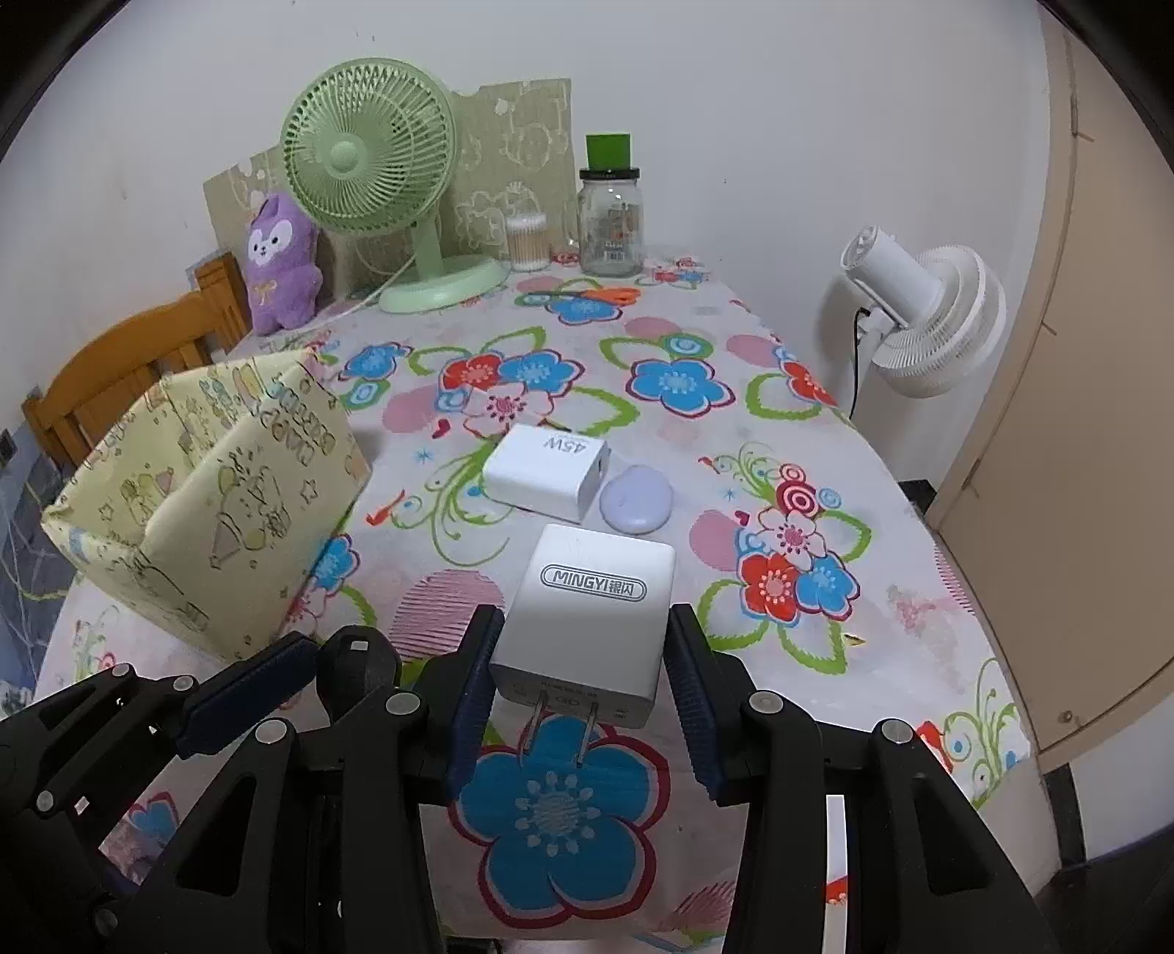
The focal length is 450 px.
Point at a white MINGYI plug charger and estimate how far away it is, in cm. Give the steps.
Position in the image: (580, 643)
Edge pixels: (501, 631), (660, 660)
Apparent size = sqrt((660 - 501)^2 + (660 - 631)^2) = 162 px
True size ≈ 3.8 cm
Depth = focal length * true size / apparent size = 450 * 3.8 / 162 = 10.6 cm
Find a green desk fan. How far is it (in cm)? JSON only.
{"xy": [336, 153], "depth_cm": 29.3}
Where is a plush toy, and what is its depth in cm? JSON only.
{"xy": [283, 276], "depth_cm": 46.3}
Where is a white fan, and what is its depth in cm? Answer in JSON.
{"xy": [935, 323], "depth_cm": 46.9}
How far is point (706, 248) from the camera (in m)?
0.615
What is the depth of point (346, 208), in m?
0.351
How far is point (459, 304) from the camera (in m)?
0.476
